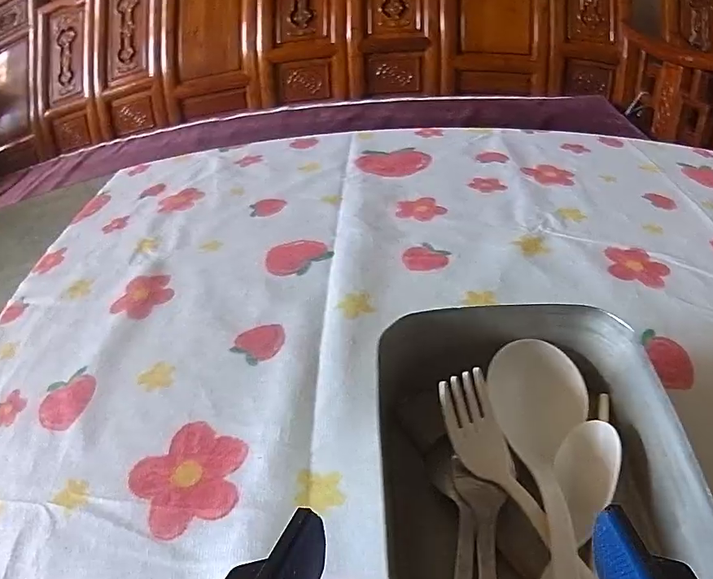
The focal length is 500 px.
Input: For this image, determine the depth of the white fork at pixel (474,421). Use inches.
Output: Looks like 8.0 in.
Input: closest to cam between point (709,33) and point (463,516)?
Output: Point (463,516) is closer to the camera.
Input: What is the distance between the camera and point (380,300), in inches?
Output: The depth is 13.2 in.
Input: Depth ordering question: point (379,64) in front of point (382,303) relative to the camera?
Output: No
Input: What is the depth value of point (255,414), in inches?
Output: It's 10.5 in away.
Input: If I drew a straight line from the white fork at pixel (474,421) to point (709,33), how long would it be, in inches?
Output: About 56.0 in.
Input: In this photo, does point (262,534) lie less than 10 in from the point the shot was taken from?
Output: Yes
